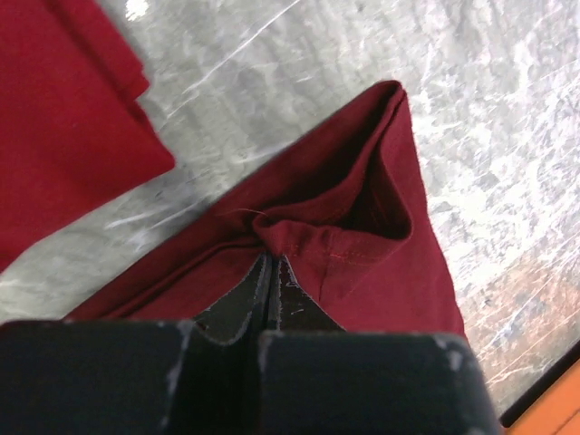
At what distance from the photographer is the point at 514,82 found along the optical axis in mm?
205

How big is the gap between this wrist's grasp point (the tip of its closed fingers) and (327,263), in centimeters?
4.8

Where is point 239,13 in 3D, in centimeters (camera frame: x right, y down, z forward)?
(-1.7, -7.1, 12.1)

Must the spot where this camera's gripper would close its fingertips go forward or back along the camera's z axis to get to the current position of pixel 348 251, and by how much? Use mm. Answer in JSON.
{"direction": "forward", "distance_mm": 36}

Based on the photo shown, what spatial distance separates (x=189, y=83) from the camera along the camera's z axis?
12.4cm

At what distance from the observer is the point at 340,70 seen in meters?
0.149

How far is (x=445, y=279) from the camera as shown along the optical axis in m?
0.263

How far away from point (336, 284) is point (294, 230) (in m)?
0.051

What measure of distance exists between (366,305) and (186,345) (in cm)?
20.5

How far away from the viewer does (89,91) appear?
90 millimetres

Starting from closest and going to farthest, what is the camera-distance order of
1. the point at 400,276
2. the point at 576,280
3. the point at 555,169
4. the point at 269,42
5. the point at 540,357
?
the point at 269,42 < the point at 400,276 < the point at 555,169 < the point at 576,280 < the point at 540,357

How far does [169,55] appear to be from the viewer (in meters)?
0.117

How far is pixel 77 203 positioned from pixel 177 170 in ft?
0.127

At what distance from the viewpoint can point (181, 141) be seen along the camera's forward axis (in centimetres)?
13.2

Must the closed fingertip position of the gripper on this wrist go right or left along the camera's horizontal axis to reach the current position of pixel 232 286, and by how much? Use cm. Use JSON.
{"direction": "left", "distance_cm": 2.0}

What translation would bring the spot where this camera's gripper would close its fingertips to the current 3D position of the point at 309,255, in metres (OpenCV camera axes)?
(0.017, 0.000, 0.032)

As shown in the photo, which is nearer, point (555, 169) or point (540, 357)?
point (555, 169)

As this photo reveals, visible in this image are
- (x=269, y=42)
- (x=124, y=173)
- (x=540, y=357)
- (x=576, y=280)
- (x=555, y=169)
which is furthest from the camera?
(x=540, y=357)

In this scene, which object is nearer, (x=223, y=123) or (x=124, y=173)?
(x=124, y=173)

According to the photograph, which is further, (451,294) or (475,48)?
(451,294)

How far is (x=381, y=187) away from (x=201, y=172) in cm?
8.7

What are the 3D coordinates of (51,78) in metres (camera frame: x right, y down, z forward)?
(-0.058, -0.035, 0.086)

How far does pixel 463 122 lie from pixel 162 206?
16.9 cm

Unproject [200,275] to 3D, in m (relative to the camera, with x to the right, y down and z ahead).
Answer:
(-0.039, 0.025, 0.156)

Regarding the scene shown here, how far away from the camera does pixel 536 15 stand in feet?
0.617

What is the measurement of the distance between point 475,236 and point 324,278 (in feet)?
0.462

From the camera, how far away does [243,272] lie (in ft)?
0.539
